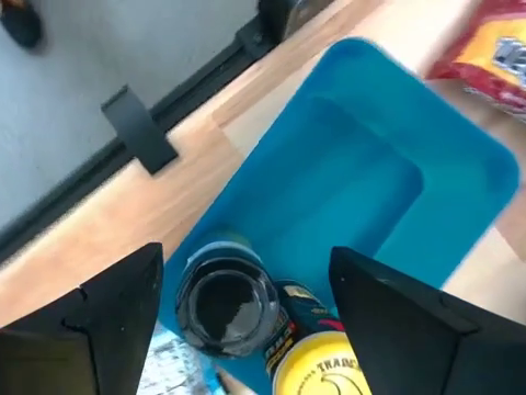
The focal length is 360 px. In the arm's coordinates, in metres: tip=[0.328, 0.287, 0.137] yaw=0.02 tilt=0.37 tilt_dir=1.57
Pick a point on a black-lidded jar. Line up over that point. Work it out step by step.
Black-lidded jar: at (228, 306)
Spot straight below the gripper: (236, 239)
Error right in the picture ≈ -0.006 m
Error up in the picture ≈ -0.026 m
Picture right, in the arm's axes = (cos(yaw), sin(yaw)) = (cos(0.02), sin(0.02)) = (1.000, 0.020)
Picture up, in the arm's axes = (-sin(yaw), cos(yaw)) = (-0.020, 1.000)
Move = error right × picture right + error up × picture up = -0.006 × (1.000, 0.020) + (-0.026) × (-0.020, 1.000) = (-0.005, -0.026) m
Goal = tip + move = (0.328, 0.287) + (-0.005, -0.026) = (0.323, 0.261) m
Length of the move = √((-0.005)² + (-0.026)²) = 0.026 m
Lined up before the move (within 0.02 m)? 0.026 ≥ 0.02, so no
